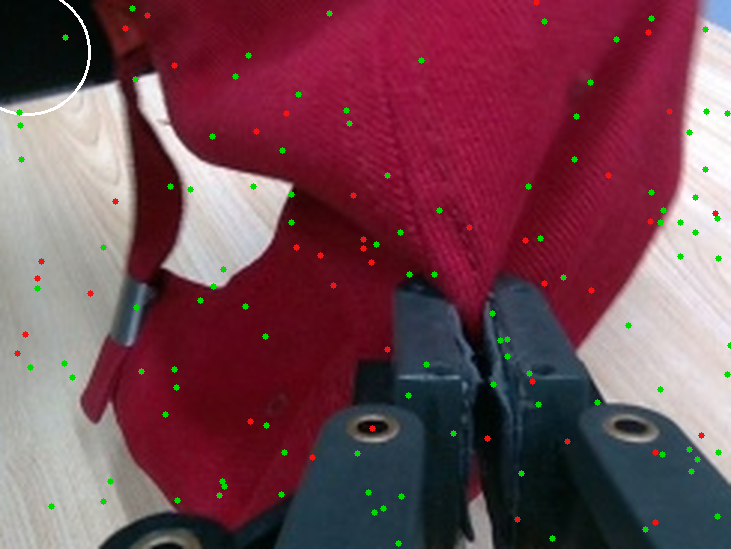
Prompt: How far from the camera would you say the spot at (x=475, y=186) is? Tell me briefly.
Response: 0.093 m from the camera.

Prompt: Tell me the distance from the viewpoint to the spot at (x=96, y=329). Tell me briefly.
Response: Looks like 0.271 m.

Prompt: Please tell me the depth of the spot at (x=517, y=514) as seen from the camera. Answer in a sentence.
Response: It's about 0.077 m away.

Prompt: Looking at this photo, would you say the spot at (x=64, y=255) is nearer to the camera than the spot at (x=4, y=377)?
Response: no

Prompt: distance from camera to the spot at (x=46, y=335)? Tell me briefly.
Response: Roughly 0.268 m.

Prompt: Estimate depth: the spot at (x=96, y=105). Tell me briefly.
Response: 0.387 m, roughly.

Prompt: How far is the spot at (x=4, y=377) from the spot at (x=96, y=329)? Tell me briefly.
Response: About 0.037 m.

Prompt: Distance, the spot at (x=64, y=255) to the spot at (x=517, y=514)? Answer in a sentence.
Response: My estimate is 0.274 m.

